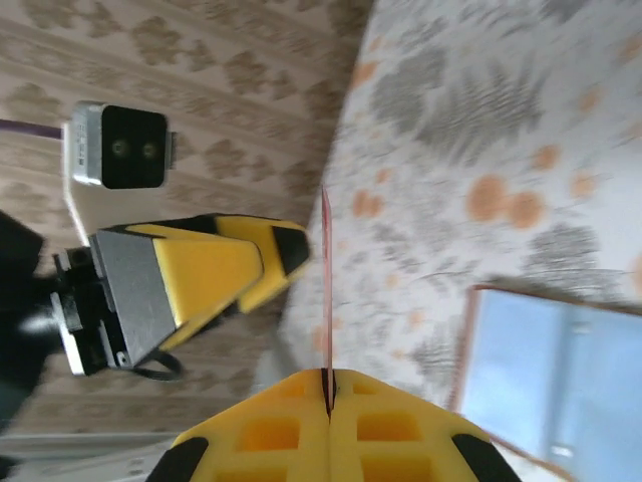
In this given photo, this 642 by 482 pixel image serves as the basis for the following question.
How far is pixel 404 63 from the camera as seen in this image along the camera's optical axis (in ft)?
1.58

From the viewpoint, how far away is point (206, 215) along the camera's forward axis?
224mm

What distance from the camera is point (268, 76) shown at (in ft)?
2.10

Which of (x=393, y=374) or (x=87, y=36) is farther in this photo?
(x=87, y=36)

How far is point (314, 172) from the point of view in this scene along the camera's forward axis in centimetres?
71.2

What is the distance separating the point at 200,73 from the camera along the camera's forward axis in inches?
23.74

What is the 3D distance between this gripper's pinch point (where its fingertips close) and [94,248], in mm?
122

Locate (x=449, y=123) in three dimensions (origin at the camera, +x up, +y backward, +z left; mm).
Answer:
(115, -382, -123)

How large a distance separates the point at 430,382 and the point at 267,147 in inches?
18.65

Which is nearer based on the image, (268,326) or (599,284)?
(599,284)

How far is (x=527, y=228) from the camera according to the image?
0.931 ft

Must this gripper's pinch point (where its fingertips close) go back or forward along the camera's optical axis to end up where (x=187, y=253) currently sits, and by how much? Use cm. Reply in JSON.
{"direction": "forward", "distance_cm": 5.5}

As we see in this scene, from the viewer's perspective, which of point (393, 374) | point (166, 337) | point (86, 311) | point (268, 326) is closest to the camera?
point (166, 337)

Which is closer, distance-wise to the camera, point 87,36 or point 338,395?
point 338,395

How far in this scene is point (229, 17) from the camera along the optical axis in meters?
0.59

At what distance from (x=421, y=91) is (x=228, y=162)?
34.9 cm

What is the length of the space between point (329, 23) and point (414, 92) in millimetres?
289

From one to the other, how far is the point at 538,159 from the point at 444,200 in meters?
0.10

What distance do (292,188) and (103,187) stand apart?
518mm

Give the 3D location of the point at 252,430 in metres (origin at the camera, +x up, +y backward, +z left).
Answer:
(-0.034, -0.069, 0.013)

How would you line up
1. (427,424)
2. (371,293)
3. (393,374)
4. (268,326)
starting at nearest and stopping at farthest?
(427,424), (393,374), (371,293), (268,326)

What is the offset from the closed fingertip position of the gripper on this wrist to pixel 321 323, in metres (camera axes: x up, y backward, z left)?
(-0.084, -0.474, 0.005)

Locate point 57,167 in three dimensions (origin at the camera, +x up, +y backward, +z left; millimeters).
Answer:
(106, -561, 386)

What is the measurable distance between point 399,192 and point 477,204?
123 mm

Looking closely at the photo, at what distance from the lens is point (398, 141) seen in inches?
18.27

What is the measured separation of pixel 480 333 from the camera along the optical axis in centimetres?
28.1

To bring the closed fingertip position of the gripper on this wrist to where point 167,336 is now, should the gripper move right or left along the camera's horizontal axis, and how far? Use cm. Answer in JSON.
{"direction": "left", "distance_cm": 6.1}
